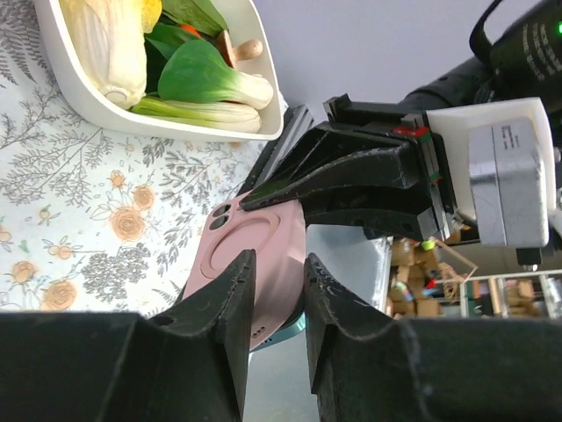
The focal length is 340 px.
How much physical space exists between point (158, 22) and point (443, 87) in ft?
1.358

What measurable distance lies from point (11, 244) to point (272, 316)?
11.51 inches

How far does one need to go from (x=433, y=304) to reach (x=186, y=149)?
3498 mm

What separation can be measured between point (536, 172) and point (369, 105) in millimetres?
120

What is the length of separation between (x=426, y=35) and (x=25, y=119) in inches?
26.68

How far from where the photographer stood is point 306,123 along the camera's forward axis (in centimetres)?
83.7

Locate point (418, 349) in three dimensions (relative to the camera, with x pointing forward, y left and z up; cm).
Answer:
(3.3, -1.3, -1.3)

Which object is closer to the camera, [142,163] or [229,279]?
[229,279]

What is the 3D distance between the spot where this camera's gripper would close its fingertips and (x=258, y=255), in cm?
2.8

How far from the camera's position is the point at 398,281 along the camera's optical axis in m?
3.259

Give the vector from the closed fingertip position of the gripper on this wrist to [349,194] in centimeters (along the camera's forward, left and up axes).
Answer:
(7.1, -4.5, 3.2)

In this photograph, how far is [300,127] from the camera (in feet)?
2.664

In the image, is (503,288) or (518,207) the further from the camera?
(503,288)

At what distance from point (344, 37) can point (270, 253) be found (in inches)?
26.66

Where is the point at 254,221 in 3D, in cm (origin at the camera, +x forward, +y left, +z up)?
(22.4, 1.8, -0.5)

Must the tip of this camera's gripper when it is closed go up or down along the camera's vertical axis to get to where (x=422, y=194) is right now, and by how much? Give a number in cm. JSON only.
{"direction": "up", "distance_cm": 3.0}

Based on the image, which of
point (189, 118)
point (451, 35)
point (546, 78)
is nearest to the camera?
point (546, 78)

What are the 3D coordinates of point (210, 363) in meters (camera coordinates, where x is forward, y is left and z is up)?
(0.056, 0.012, -0.024)

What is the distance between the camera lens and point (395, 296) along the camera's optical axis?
3.171 meters

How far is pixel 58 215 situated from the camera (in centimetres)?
34.4

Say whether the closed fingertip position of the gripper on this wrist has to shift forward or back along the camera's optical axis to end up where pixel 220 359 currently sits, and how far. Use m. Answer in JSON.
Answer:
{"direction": "back", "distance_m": 0.086}

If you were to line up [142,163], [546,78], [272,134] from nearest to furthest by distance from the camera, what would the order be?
[546,78] < [142,163] < [272,134]

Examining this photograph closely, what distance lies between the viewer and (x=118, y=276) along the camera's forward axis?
0.381m

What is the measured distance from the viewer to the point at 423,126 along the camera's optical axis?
0.172m

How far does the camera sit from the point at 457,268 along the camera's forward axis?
424.7cm

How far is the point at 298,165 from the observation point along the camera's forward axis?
241 millimetres

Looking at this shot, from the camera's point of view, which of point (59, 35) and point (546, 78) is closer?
point (546, 78)
